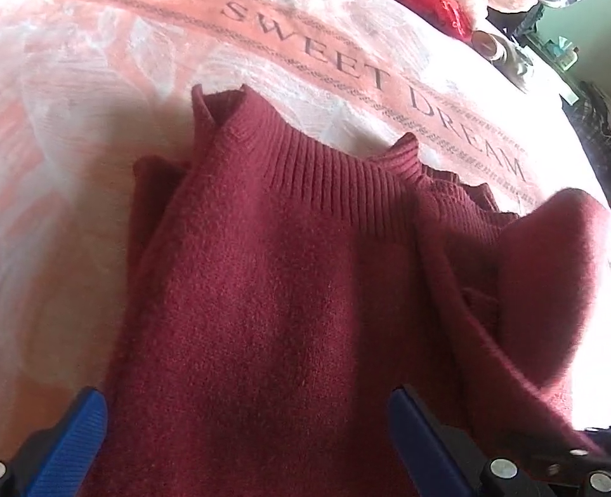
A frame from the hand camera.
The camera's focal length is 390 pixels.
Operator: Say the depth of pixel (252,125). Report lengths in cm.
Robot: It's about 20.9 centimetres away.
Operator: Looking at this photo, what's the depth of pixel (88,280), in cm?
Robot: About 16.9 centimetres.
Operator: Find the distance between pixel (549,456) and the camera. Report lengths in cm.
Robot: 13.8 centimetres, roughly.
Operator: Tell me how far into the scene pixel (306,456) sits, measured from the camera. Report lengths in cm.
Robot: About 15.1 centimetres from the camera.
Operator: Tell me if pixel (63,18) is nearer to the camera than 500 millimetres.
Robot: Yes
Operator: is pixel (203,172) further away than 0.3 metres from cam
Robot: No
